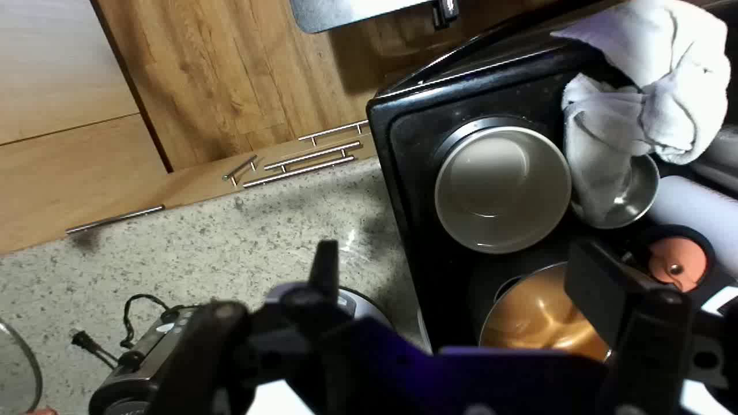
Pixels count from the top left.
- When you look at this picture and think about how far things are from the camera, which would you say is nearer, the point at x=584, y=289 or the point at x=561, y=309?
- the point at x=584, y=289
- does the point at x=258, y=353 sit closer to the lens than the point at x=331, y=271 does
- yep
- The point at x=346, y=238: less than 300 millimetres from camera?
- nope
